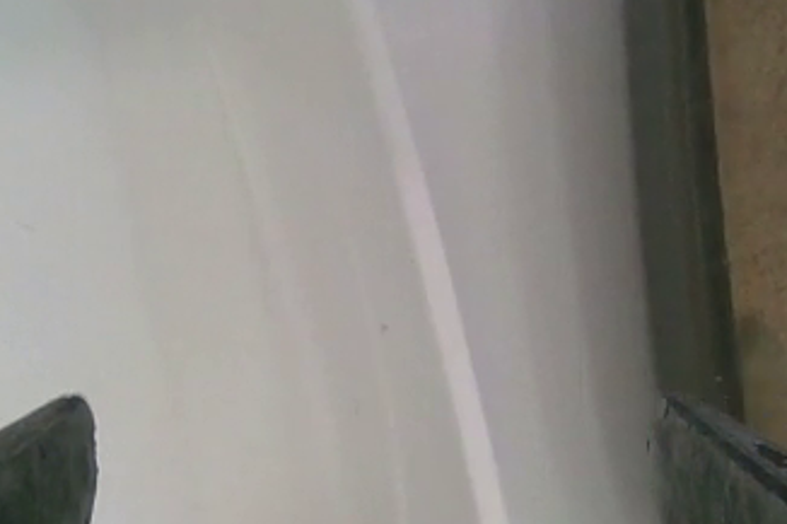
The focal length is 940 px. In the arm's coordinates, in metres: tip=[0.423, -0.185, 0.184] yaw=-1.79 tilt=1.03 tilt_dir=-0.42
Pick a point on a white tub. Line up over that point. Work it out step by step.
White tub: at (401, 327)
Where the gripper would land: (218, 419)
Error right in the picture ≈ 0.043 m
Error up in the picture ≈ 0.025 m
Picture right, in the arm's axes = (cos(yaw), sin(yaw)) = (cos(-1.79), sin(-1.79)) = (-0.217, -0.976)
Picture up, in the arm's axes = (-sin(yaw), cos(yaw)) = (0.976, -0.217)
Move = error right · picture right + error up · picture up = 0.043 · (-0.217, -0.976) + 0.025 · (0.976, -0.217) = (0.015, -0.047) m
Target = tip + move = (0.423, -0.185) + (0.015, -0.047) = (0.438, -0.232) m
Distance to move = √(0.015² + (-0.047)²) = 0.049 m
Lined up already (within 0.02 m)? 0.049 ≥ 0.02, so no
